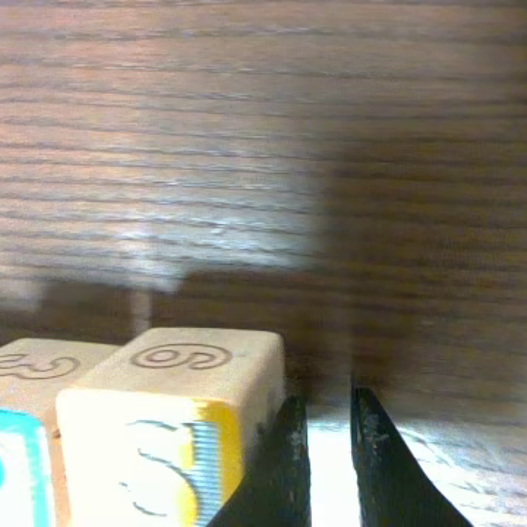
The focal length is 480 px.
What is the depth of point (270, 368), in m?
0.090
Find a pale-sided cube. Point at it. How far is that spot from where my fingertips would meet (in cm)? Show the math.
Where the fingertips would meet: at (317, 435), depth ≈ 9.5 cm
Pale-sided cube: at (166, 415), depth ≈ 7.4 cm
Forward = object depth − fingertip depth = 7.4 − 9.5 = -2.1 cm
Right of the fingertips ≈ -2.4 cm
Down from the fingertips ≈ -1.1 cm
Total distance = √(forward² + right² + down²) = √((-2.1)² + (-2.4)² + (-1.1)²) = 3.4 cm
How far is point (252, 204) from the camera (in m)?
0.095
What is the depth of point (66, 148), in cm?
9.8
